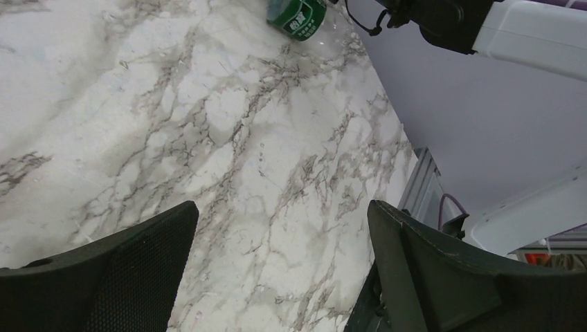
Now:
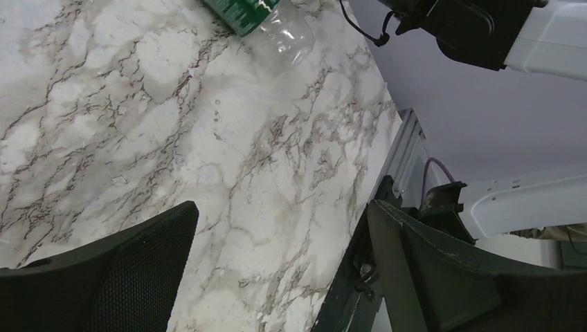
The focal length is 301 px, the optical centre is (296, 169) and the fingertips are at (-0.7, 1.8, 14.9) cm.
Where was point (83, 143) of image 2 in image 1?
[166, 178]
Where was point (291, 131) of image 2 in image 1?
[320, 168]
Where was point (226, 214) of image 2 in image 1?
[267, 239]
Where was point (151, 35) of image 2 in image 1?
[215, 94]
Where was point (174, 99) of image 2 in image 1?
[230, 143]
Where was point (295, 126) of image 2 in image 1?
[323, 165]
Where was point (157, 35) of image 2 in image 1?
[219, 93]
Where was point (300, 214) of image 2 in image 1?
[326, 242]
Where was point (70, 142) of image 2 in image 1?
[158, 177]
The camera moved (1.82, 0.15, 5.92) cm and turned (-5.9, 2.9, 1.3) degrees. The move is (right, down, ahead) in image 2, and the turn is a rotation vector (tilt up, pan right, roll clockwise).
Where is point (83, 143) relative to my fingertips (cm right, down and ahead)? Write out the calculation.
Match in image 1: (166, 178)
Lens distortion: small
With the camera's turn undone = (166, 178) rotated by (5.9, -2.9, -1.3) degrees = (147, 150)
Shift in x = 147 − 83 = 64 px
Pixels from centre = 147 − 296 = -149 px
Depth = (focal length × move right − pixels from centre × move ahead) / shift = (301 × 1.82 − (-149) × 5.92) / 64 = (547.82 − (-882.08)) / 64 = 1429.9 / 64 = 22.3 cm
Right of the camera ≈ -16.0 cm
Down from the camera ≈ -2.0 cm
From the fingertips = (right, down, depth) − fingertips = (-16.0, -2.0, 22.3) − (-0.7, 1.8, 14.9) = (-15.3, -3.8, 7.4) cm
Between the fingers? no
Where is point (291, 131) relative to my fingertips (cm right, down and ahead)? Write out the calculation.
Match in image 1: (320, 168)
Lens distortion: small
With the camera's turn undone = (320, 168) rotated by (5.9, -2.9, -1.3) degrees = (304, 137)
Shift in x = 304 − 291 = 13 px
Pixels from centre = 304 − 296 = 8 px
Depth = (focal length × move right − pixels from centre × move ahead) / shift = (301 × 1.82 − 8 × 5.92) / 13 = (547.82 − 47.36) / 13 = 500.46 / 13 = 38.5 cm
Right of the camera = (x − centre x) × depth / focal length = (291 − 296) × 38.5 / 301 = -0.6 cm
Down from the camera = (y − centre y) × depth / focal length = (131 − 169) × 38.5 / 301 = -4.9 cm
From the fingertips = (right, down, depth) − fingertips = (-0.6, -4.9, 38.5) − (-0.7, 1.8, 14.9) = (0.1, -6.7, 23.6) cm
Between the fingers? no
